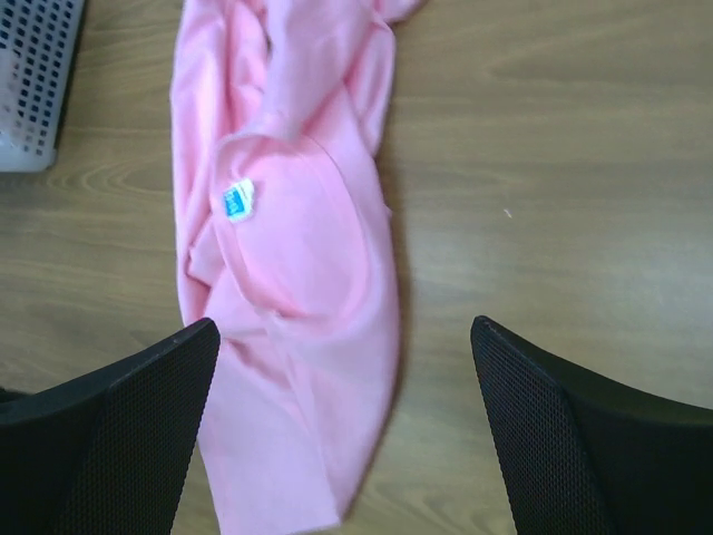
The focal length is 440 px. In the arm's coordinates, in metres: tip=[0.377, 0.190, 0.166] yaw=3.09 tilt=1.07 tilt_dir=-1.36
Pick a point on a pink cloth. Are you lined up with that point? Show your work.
Pink cloth: at (281, 89)
Spot straight below the gripper: (448, 327)
Gap right in the image ≈ -0.082 m
Gap up in the image ≈ 0.148 m
Image right, in the arm's axes = (cos(yaw), sin(yaw)) = (cos(3.09), sin(3.09)) = (-0.999, 0.052)
Image up, in the arm's axes = (-sin(yaw), cos(yaw)) = (-0.052, -0.999)
Move = gap right × image right + gap up × image up = -0.082 × (-0.999, 0.052) + 0.148 × (-0.052, -0.999) = (0.074, -0.152) m
Goal = tip + move = (0.377, 0.190) + (0.074, -0.152) = (0.451, 0.038) m
Length of the move = √(0.074² + (-0.152)²) = 0.169 m
Lined up (within 0.02 m)? 0.169 ≥ 0.02, so no
